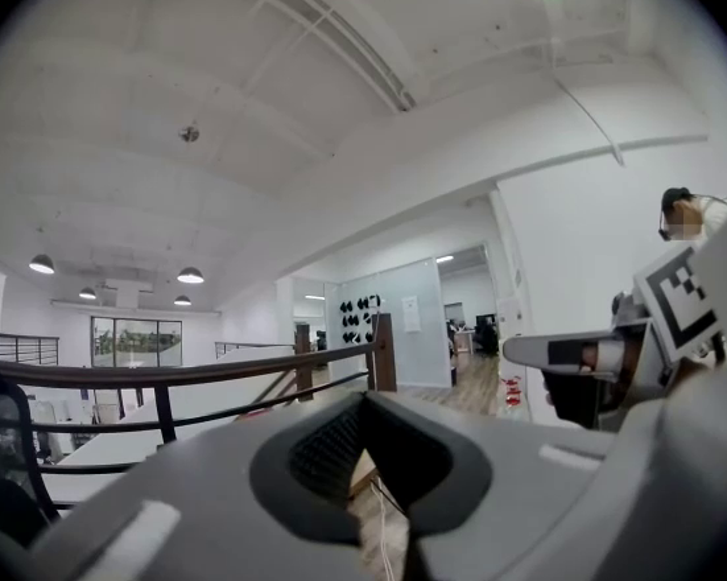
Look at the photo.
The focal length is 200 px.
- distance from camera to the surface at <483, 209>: 2.97 m
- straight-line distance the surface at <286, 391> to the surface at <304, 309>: 2.31 m
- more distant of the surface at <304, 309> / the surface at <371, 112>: the surface at <304, 309>
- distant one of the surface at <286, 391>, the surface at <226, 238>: the surface at <226, 238>
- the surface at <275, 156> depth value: 2.35 m
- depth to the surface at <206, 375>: 0.66 m
